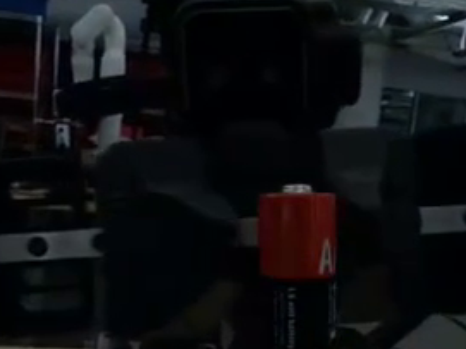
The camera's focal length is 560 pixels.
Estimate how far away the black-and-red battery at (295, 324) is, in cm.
9.9
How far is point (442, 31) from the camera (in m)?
5.05
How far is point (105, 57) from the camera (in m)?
2.56
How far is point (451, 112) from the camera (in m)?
5.11
